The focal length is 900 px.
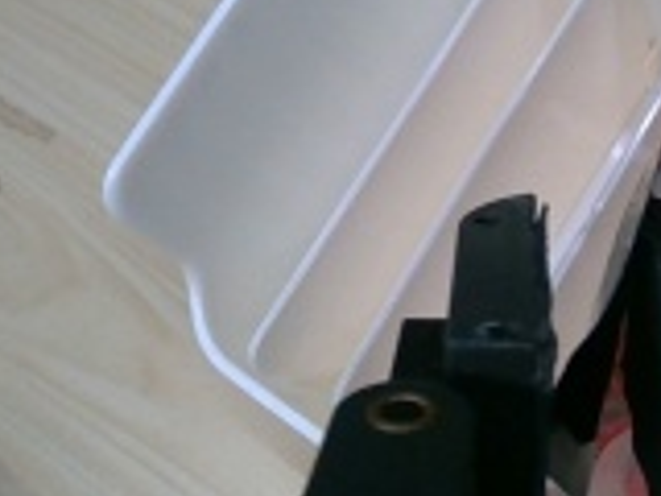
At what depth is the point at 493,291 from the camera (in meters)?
0.083

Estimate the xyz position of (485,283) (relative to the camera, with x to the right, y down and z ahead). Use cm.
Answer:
(1.5, 0.3, 8.5)

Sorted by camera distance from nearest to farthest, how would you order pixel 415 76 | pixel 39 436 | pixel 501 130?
pixel 501 130 < pixel 415 76 < pixel 39 436

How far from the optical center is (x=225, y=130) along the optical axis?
8.75 inches

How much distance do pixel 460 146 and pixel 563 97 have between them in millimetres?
29

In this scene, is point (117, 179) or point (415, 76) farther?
point (415, 76)

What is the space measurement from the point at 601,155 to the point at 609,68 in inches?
1.08

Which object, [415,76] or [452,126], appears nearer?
[452,126]

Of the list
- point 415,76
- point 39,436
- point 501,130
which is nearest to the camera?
point 501,130

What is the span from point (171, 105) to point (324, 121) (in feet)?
0.145

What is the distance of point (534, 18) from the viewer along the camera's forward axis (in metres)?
0.228

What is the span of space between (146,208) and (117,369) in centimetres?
10.7

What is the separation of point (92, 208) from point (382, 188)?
0.152 metres

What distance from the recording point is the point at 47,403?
1.040 ft

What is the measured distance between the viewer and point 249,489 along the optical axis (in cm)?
27.4

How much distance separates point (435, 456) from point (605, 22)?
0.579ft

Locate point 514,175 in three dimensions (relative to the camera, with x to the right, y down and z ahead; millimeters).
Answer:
(46, -18, 220)

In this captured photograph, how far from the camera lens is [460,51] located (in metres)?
0.217

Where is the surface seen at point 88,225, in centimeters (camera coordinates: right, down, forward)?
(-8.2, -0.8, 33.4)

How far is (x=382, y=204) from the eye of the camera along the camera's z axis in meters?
0.218

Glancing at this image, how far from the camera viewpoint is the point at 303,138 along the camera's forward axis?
23.8cm

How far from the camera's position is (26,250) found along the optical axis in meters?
0.343
